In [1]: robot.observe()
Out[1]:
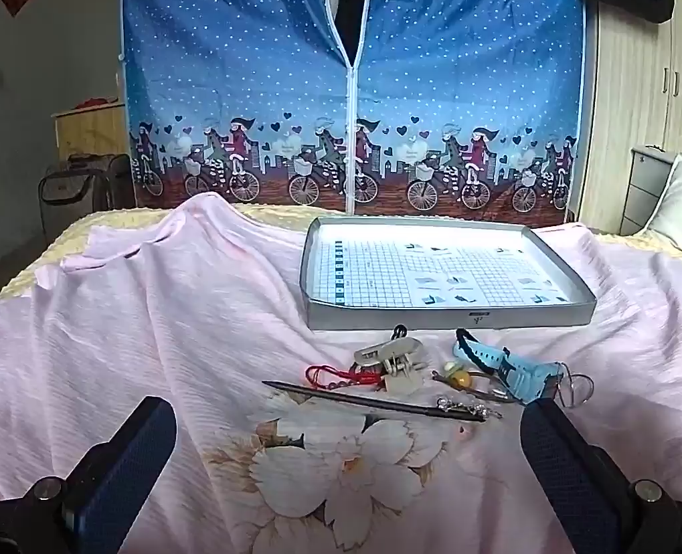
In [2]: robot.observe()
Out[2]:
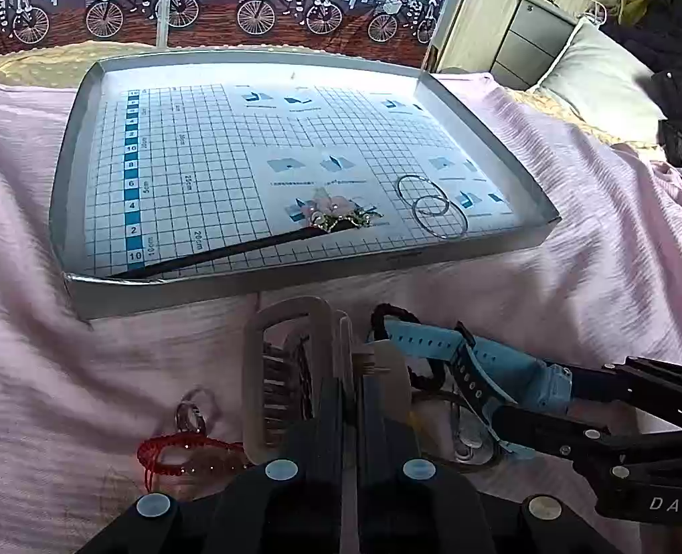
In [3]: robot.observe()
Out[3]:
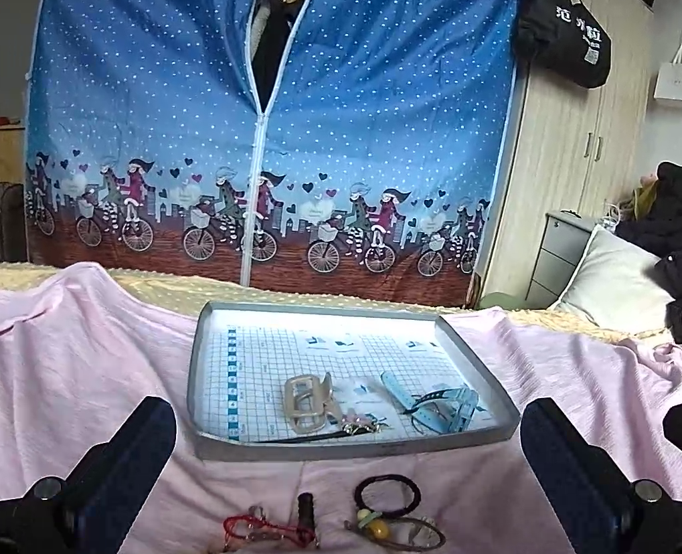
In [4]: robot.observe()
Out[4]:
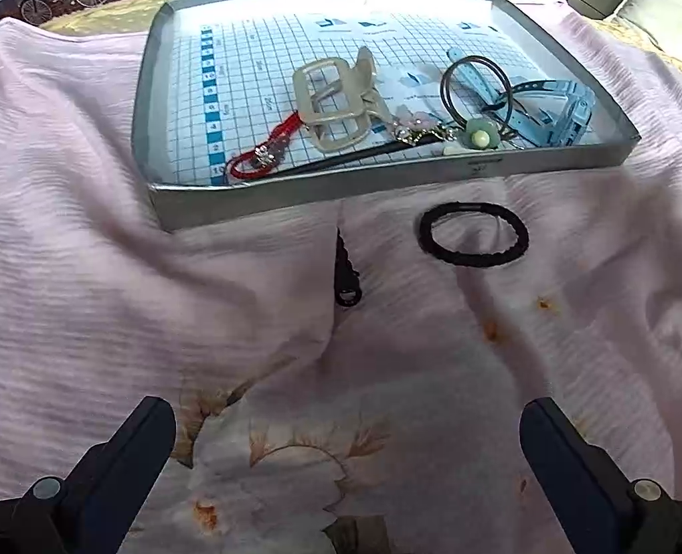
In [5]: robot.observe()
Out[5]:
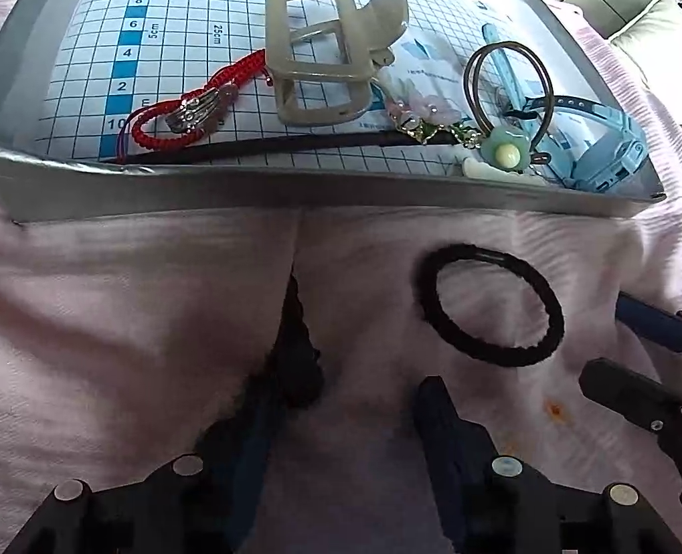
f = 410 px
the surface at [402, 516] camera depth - 9.7 centimetres
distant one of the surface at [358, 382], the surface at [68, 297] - the surface at [358, 382]
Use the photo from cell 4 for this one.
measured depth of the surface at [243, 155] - 22.5 centimetres
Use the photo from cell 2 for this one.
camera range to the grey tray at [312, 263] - 20.7 centimetres
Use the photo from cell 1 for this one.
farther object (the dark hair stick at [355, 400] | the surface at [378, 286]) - the surface at [378, 286]
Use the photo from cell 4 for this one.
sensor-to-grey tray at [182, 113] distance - 24.7 centimetres
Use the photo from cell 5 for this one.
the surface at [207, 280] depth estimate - 11.1 centimetres
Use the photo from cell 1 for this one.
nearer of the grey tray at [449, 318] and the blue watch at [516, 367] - the blue watch
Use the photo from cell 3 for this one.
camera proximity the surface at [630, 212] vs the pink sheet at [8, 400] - the pink sheet at [8, 400]
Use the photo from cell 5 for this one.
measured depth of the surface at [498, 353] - 12.3 centimetres
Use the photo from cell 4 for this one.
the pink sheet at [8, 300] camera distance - 14.8 centimetres
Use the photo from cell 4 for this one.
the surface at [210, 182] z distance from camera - 22.2 centimetres
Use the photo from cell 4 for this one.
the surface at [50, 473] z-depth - 10.9 centimetres
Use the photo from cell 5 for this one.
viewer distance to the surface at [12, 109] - 8.9 centimetres
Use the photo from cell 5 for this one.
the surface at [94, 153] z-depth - 11.3 centimetres
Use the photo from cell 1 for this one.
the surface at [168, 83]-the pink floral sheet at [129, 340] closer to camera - the pink floral sheet at [129, 340]
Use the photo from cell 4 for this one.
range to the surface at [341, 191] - 21.4 centimetres
